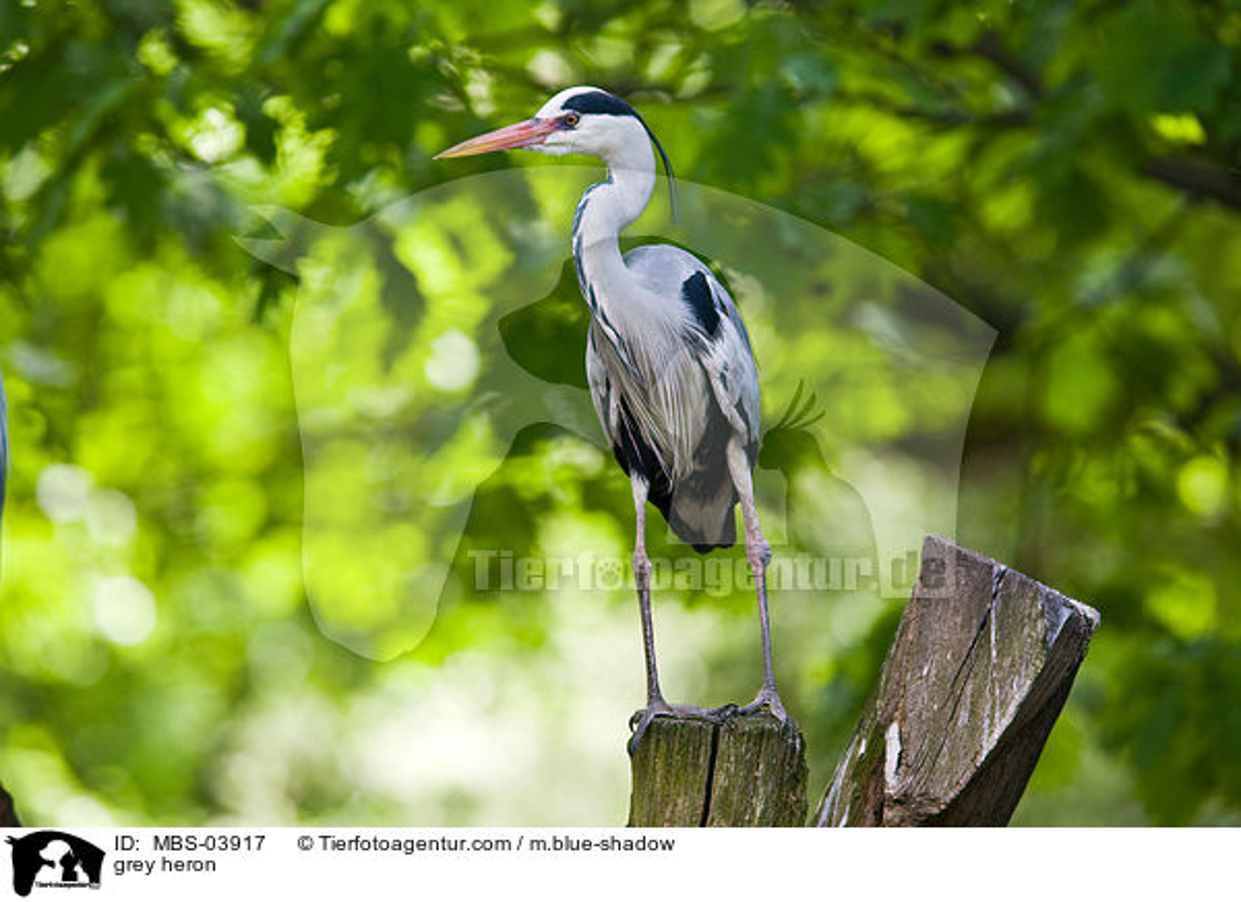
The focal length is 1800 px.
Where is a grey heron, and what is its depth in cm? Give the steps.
Pixel: (654, 361)
Opposite edges: (580, 87), (753, 708)
Size in the image = sqrt((753 - 580)^2 + (708 - 87)^2) = 645 px
Real size: about 72.0 cm
Distance = focal length * real size / size in the image = 1800 * 72.0 / 645 = 200.9 cm
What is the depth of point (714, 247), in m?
2.10
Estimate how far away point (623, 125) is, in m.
1.97
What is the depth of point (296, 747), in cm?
226.5
